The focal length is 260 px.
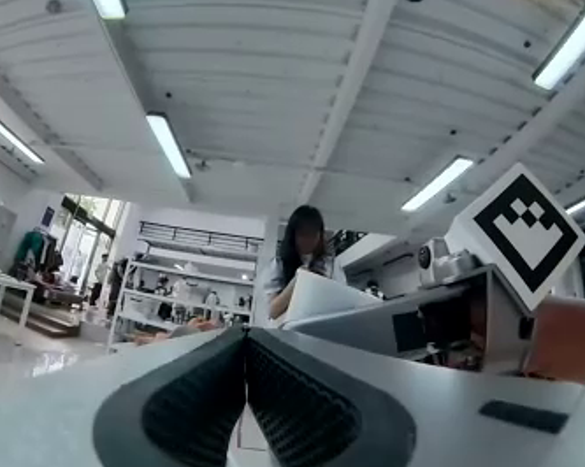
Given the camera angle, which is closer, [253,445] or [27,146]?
[253,445]

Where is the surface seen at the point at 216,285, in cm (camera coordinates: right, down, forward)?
(-109.5, 78.7, 380.8)

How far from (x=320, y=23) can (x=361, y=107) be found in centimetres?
96.4

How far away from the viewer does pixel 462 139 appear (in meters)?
2.701

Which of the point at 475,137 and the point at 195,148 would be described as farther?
the point at 195,148

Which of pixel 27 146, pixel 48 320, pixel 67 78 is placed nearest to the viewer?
pixel 67 78

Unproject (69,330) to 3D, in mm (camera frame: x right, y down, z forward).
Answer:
(-3444, 1698, 3250)

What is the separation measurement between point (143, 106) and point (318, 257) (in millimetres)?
2147

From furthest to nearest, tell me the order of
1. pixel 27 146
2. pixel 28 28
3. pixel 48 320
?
1. pixel 48 320
2. pixel 27 146
3. pixel 28 28

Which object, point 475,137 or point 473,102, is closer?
point 473,102

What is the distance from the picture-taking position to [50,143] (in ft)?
8.885

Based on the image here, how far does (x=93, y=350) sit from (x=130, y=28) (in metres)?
4.064

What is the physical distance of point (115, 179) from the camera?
4.052m

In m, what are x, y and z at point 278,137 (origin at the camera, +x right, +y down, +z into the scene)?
(-0.140, -1.088, 2.893)

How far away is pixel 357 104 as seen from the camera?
2.333 m

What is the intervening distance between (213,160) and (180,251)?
5.278 feet

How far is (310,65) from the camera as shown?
1943mm

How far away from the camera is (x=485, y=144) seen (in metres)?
2.744

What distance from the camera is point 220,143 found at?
3012 millimetres

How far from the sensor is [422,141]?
2.795 metres

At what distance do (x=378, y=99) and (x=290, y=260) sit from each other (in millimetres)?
1793

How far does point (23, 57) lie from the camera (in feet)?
4.776

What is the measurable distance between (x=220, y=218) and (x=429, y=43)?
406.6 centimetres
